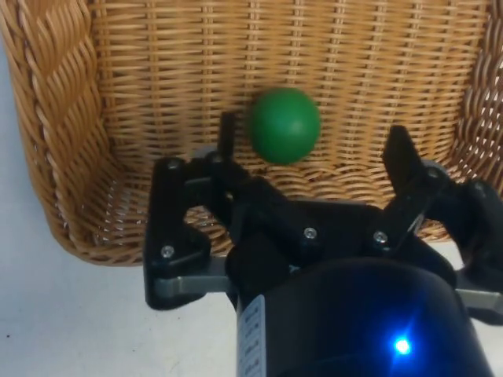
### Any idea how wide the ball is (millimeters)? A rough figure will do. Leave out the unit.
43

